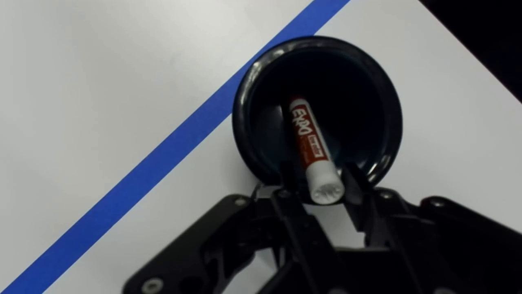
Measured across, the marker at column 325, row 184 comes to 1.7 cm.
